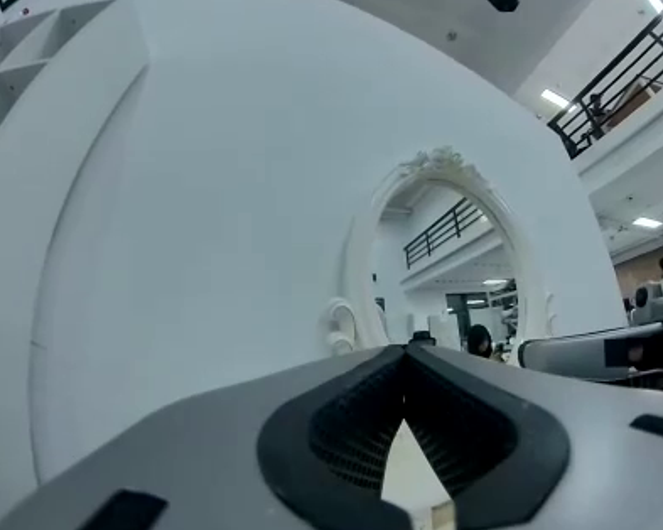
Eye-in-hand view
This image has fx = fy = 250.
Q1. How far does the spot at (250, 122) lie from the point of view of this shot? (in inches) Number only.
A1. 24.9

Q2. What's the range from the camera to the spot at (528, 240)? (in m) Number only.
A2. 0.601

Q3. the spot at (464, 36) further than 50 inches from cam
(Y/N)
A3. Y

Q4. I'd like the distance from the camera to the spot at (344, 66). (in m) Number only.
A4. 0.754

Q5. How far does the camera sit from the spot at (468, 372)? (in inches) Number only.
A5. 3.1

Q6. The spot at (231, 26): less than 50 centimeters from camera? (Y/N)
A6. N

